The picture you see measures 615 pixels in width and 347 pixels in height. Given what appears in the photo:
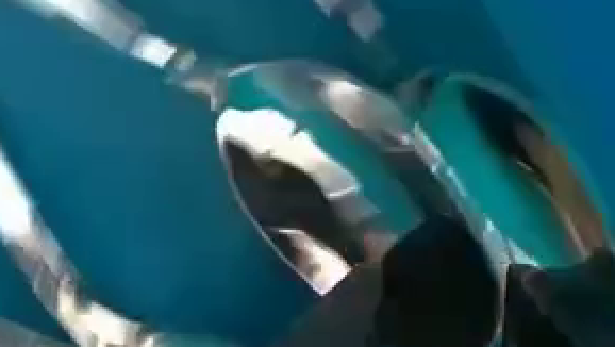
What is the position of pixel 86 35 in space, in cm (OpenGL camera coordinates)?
(-3.5, 2.2, -11.6)

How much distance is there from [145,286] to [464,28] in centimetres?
6.8

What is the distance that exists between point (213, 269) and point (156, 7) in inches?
1.72

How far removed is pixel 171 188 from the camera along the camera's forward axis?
0.116 metres

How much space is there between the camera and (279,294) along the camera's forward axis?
0.382 ft

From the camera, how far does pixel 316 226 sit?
108 millimetres

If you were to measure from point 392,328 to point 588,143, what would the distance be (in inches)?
1.72

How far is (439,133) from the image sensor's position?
105 millimetres

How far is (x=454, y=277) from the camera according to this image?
4.08 inches

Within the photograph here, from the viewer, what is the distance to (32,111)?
4.52 inches

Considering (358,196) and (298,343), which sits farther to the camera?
(358,196)

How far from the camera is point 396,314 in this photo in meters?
0.106

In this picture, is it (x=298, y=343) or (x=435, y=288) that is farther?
(x=435, y=288)

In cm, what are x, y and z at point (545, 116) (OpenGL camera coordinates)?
(4.0, 1.0, -11.1)

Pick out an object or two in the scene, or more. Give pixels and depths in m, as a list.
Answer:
- orange-handled spoons [516,175]: 0.106 m

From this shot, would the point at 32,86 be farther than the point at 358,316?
Yes

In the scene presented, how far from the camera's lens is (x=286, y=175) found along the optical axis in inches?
4.23
